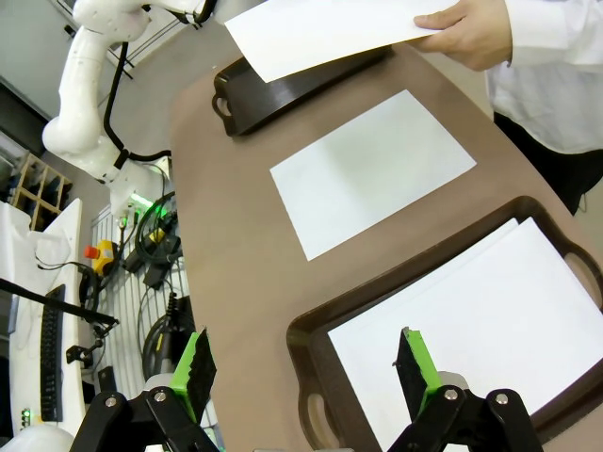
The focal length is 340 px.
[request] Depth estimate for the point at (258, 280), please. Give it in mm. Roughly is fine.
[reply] 534mm
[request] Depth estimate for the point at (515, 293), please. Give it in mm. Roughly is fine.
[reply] 361mm
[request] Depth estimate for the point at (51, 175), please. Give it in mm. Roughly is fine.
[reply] 2926mm
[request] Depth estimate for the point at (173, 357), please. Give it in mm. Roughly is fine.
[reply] 683mm
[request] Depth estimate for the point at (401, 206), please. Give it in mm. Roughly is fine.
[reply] 484mm
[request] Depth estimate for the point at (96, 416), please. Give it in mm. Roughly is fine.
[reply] 74mm
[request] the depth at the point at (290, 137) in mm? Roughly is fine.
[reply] 637mm
